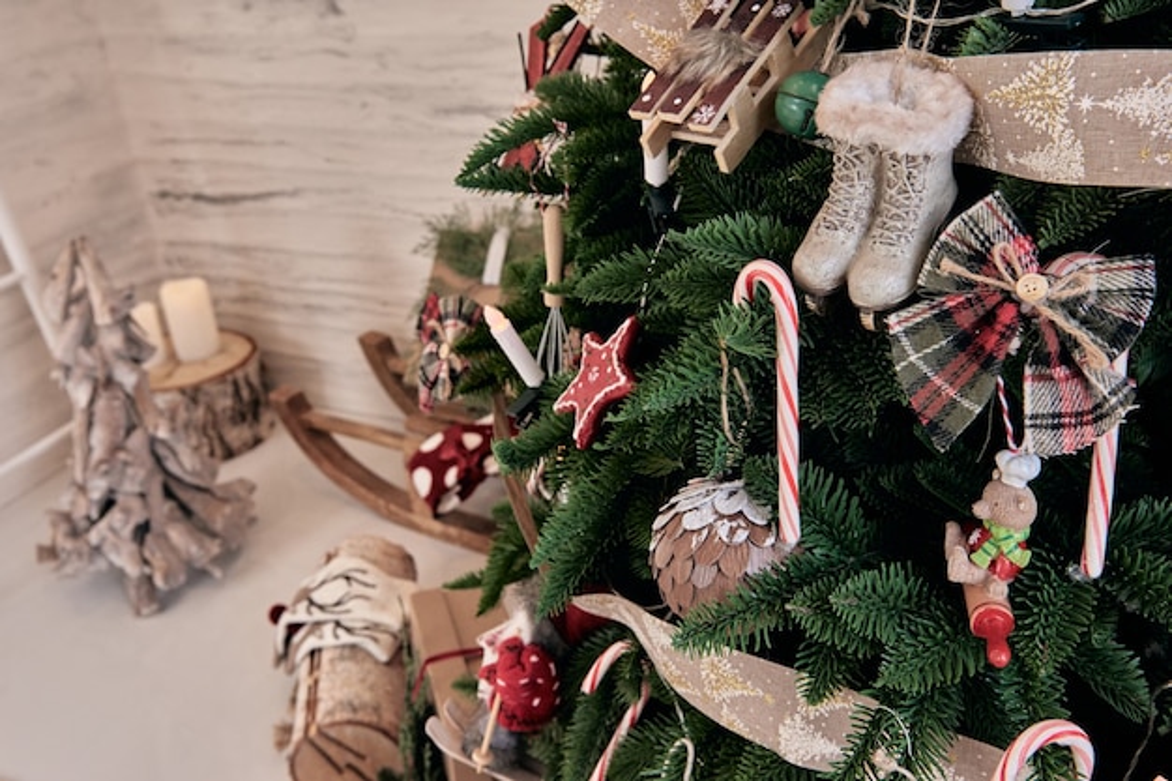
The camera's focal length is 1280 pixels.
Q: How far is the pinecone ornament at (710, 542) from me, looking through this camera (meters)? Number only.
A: 0.707
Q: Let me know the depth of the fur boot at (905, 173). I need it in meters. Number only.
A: 0.624
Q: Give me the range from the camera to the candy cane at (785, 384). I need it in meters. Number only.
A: 0.655
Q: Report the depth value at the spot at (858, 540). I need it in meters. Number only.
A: 0.706
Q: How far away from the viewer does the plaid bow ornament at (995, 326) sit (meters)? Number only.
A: 0.620
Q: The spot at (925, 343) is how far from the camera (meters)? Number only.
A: 0.623
